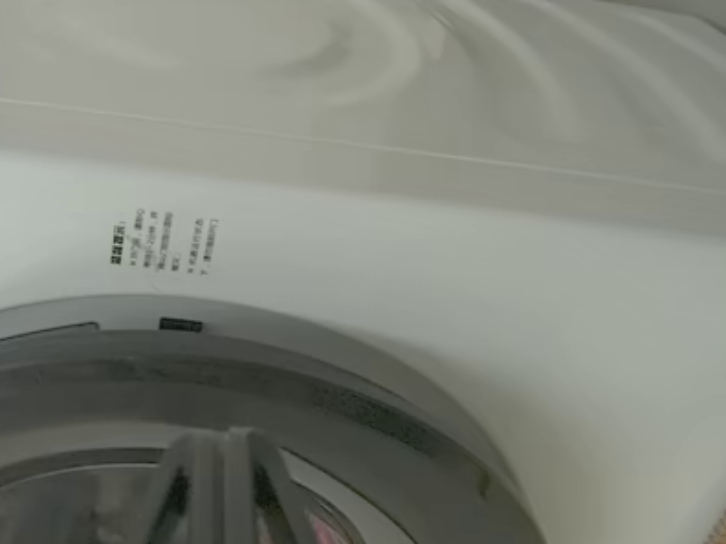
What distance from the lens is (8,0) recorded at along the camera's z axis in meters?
0.508

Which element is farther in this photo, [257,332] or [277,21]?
[277,21]

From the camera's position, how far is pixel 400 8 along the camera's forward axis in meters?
0.686

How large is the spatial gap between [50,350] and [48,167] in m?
0.078

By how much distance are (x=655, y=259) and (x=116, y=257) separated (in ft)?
0.793

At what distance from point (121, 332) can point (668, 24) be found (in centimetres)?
60.8

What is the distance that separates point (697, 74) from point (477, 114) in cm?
24.5

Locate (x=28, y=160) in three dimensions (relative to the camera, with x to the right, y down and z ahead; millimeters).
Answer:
(-138, -47, 359)

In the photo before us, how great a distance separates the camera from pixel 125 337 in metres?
0.375

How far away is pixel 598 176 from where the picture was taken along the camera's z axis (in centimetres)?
46.9

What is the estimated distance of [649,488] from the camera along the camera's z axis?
0.514 metres

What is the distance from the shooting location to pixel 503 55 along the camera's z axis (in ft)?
2.076

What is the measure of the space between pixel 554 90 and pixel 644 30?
0.249 m

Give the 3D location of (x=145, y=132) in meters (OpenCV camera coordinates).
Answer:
(-0.097, -0.063, 0.398)

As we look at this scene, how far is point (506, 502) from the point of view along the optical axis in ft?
1.443

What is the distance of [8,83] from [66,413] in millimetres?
160

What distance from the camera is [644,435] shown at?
1.614 feet

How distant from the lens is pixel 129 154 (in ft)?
1.235

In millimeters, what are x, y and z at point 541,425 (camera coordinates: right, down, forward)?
(89, 79, 479)
